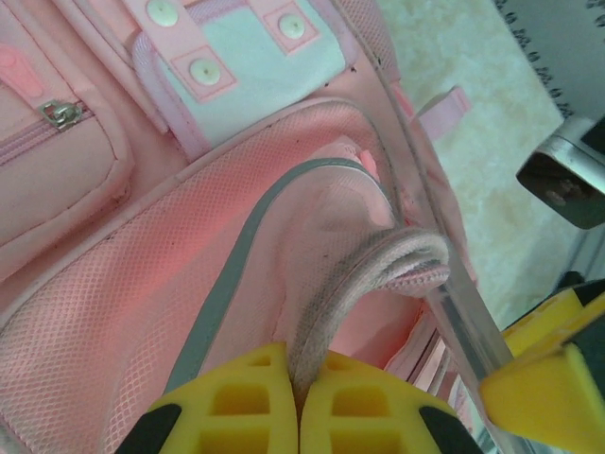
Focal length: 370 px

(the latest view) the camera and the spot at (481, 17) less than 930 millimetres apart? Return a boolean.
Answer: True
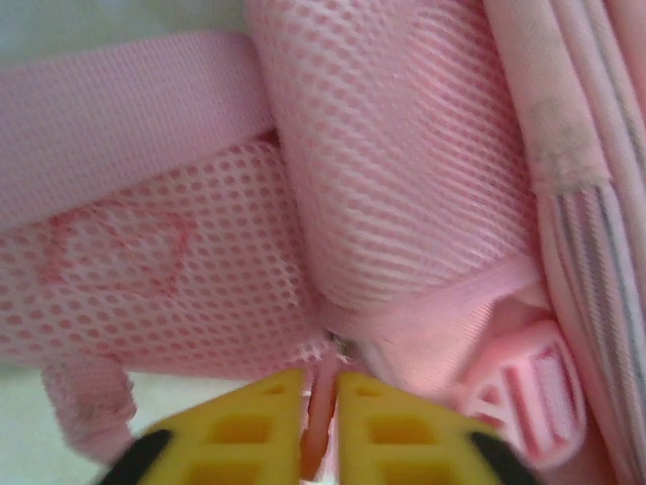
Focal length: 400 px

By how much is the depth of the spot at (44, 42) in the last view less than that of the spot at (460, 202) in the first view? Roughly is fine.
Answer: 257 millimetres
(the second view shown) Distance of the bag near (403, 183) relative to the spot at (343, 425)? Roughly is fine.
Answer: About 51 millimetres
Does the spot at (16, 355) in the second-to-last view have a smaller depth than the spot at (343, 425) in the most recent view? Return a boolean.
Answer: False
